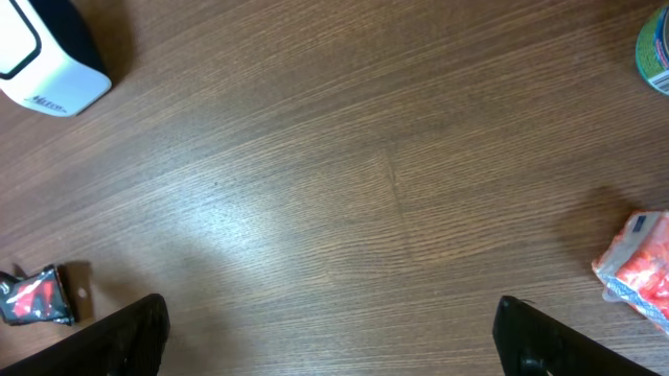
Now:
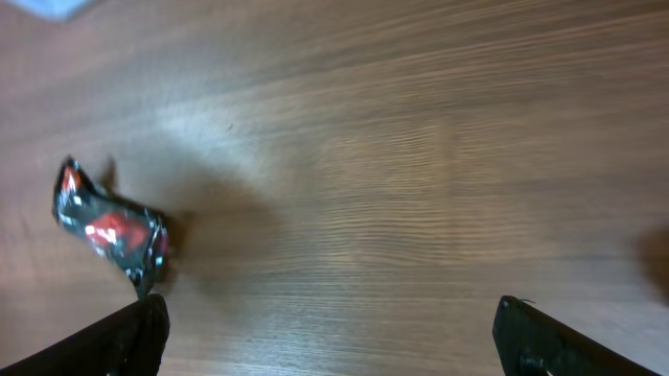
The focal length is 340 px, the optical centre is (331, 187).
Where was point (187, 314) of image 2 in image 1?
[197, 354]
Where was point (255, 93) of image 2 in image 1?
[232, 153]
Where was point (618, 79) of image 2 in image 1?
[506, 101]
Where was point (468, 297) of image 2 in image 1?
[429, 297]
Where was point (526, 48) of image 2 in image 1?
[433, 87]
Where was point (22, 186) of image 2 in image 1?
[46, 261]
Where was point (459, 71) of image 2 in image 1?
[386, 112]
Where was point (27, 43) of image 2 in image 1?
[46, 140]
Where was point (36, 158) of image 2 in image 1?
[57, 234]
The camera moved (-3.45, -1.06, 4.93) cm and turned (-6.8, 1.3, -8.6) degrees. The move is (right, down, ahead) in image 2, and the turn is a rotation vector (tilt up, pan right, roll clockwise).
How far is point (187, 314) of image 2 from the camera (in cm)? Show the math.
Match in image 1: (197, 354)
Lens distortion: small
With the camera's turn undone = (197, 354) rotated by (6.8, -1.3, 8.6) degrees = (175, 287)
Disparity in y = 287 - 314 = -27 px
Pixels from centre = 287 - 187 = 100 px
Depth = (focal length * move down - pixels from centre * move ahead) / disparity = (340 * (-1.06) - 100 * 4.93) / (-27) = (-360.4 - 493) / (-27) = -853.4 / (-27) = 31.6 cm
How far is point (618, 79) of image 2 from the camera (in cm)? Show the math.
Match in image 1: (506, 101)
Lens distortion: small
With the camera's turn undone = (506, 101) rotated by (6.8, -1.3, 8.6) degrees = (516, 86)
Disparity in x = 516 - 618 = -102 px
Pixels from centre = 516 - 331 = 185 px
Depth = (focal length * move right - pixels from centre * move ahead) / disparity = (340 * (-3.45) - 185 * 4.93) / (-102) = (-1173 - 912.05) / (-102) = -2085.05 / (-102) = 20.4 cm
